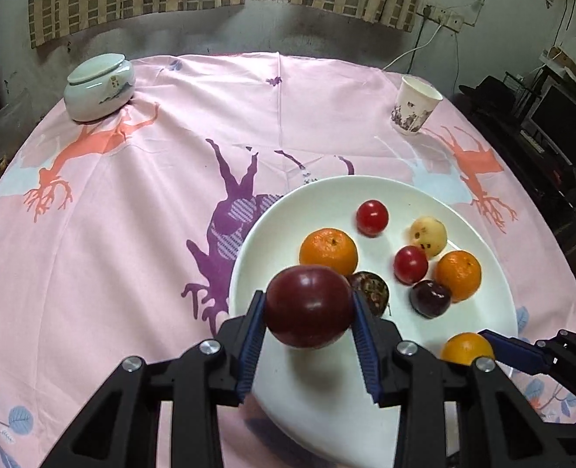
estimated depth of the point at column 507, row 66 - 81 cm
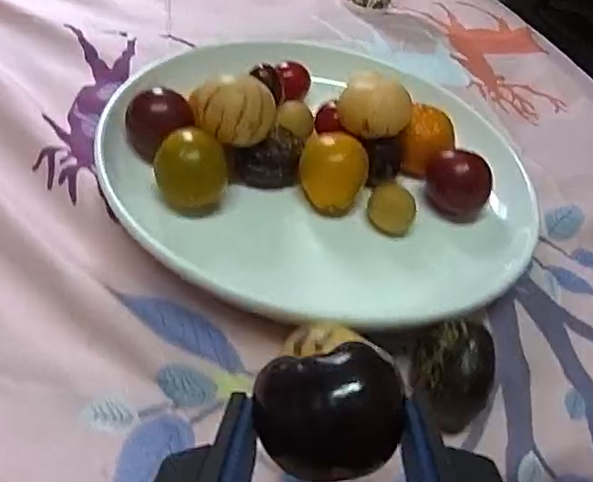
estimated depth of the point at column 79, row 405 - 21 cm
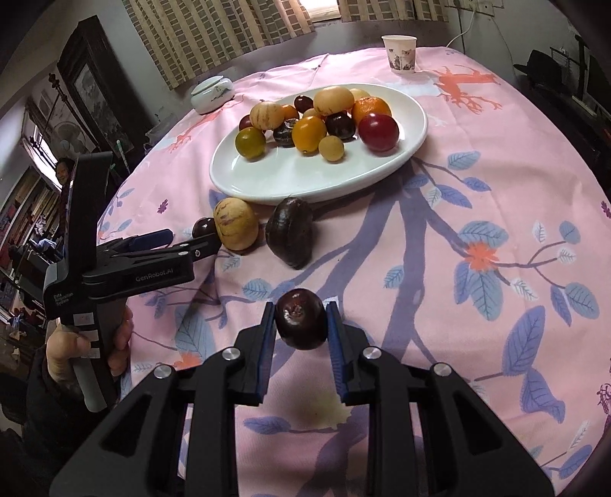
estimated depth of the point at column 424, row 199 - 17 cm
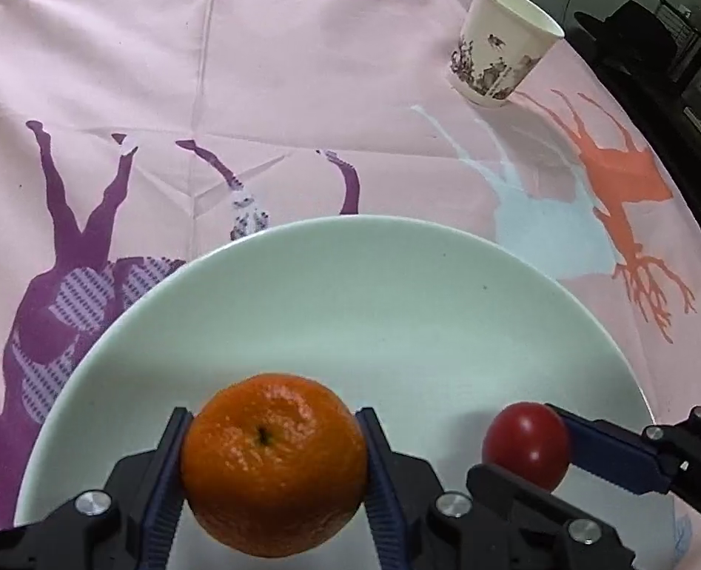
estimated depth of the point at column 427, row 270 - 19 cm
